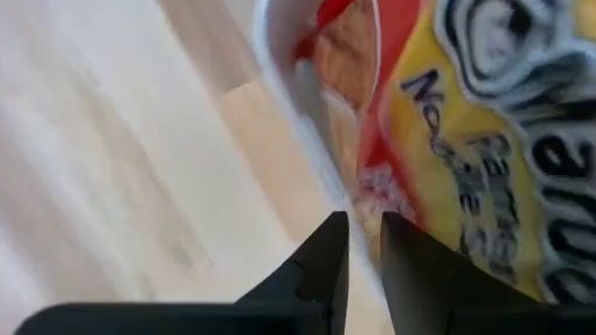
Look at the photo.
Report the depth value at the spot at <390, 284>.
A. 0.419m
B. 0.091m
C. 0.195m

B

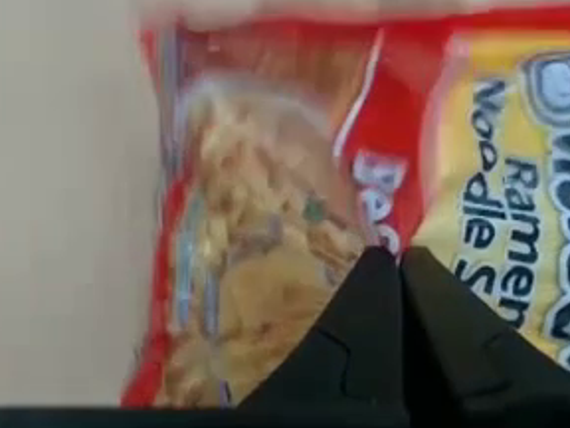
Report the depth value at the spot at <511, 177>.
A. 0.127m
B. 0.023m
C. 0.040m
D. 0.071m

A

